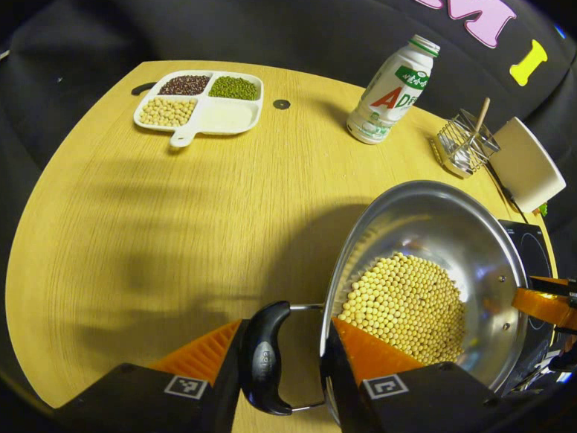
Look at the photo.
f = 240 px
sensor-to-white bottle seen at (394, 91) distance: 235 mm
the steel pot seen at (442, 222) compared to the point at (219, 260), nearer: the point at (219, 260)
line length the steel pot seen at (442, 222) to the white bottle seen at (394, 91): 185 mm
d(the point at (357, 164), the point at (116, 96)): 385 mm
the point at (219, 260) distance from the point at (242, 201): 69 mm
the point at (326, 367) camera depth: 99 mm
